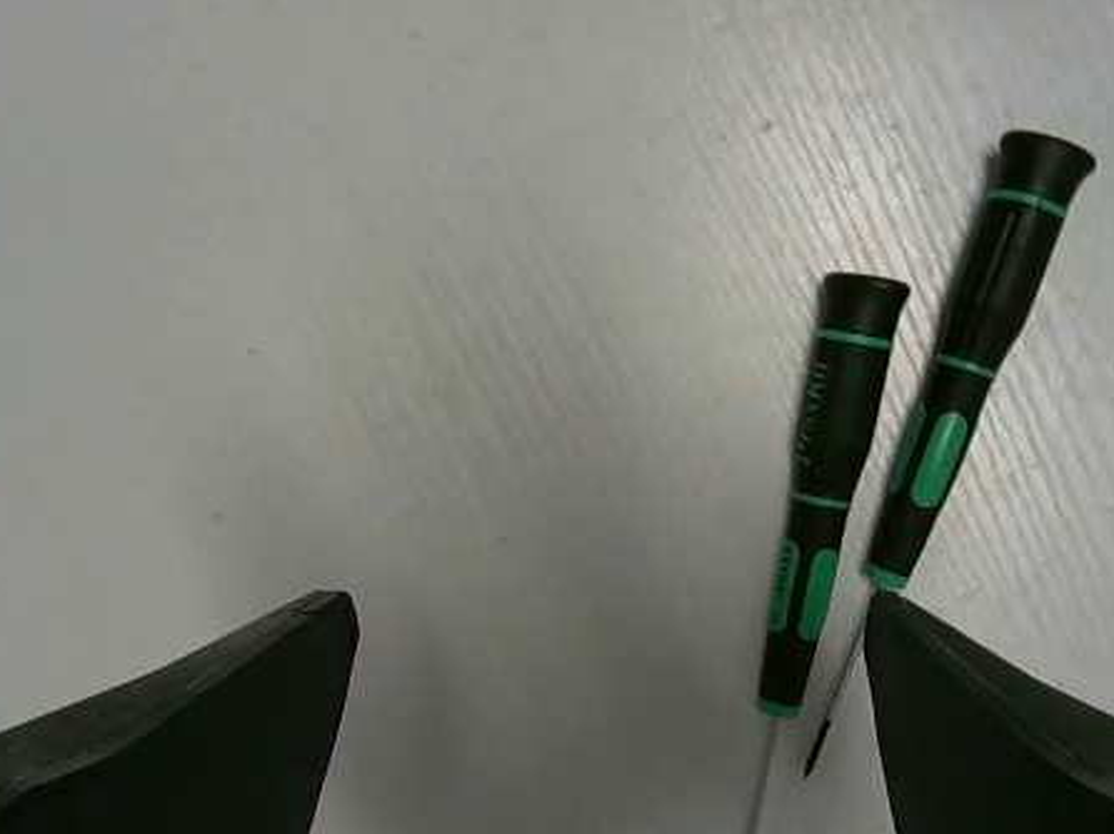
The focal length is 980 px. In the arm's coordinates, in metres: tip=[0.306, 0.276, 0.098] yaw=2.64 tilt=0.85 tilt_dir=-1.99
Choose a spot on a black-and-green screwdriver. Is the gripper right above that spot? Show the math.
Black-and-green screwdriver: at (1037, 171)
Spot straight below the gripper: (651, 569)
Gap right in the picture ≈ 0.078 m
Gap up in the picture ≈ 0.084 m
Picture right, in the arm's axes = (cos(yaw), sin(yaw)) = (cos(2.64), sin(2.64)) = (-0.877, 0.481)
Picture up, in the arm's axes = (-sin(yaw), cos(yaw)) = (-0.481, -0.877)
Move = gap right * picture right + gap up * picture up = 0.078 * (-0.877, 0.481) + 0.084 * (-0.481, -0.877) = (-0.109, -0.036) m
Goal = tip + move = (0.306, 0.276) + (-0.109, -0.036) = (0.197, 0.240) m
Length of the move = sqrt((-0.109)^2 + (-0.036)^2) = 0.115 m
Lined up (within 0.02 m)? 0.115 >= 0.02, so no
